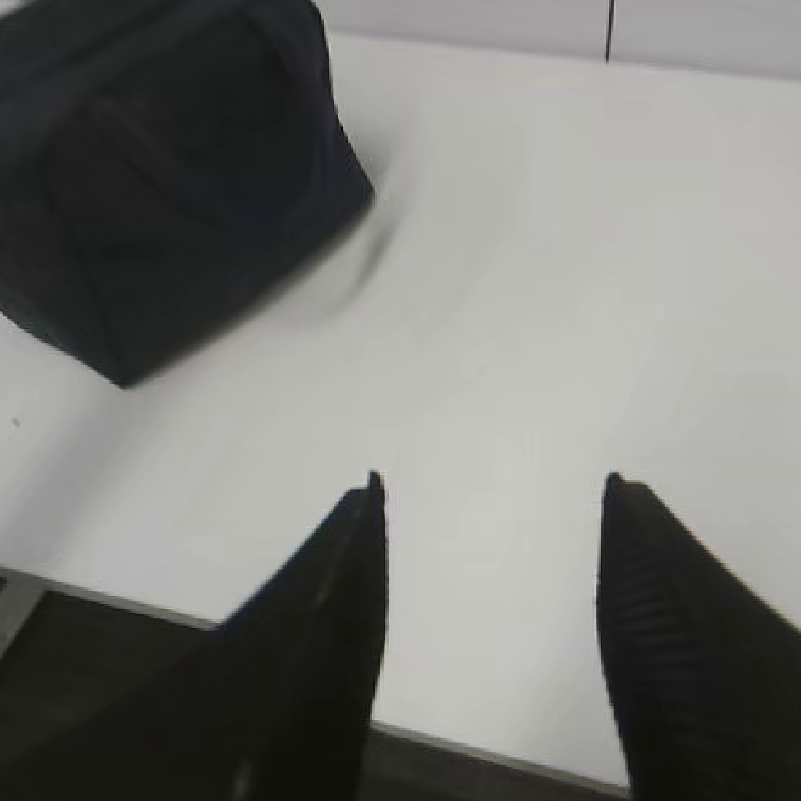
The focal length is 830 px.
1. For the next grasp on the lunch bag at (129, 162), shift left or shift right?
It's left for the lunch bag at (129, 162).
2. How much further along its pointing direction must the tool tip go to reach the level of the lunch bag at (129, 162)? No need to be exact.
The lunch bag at (129, 162) is 13 inches ahead.
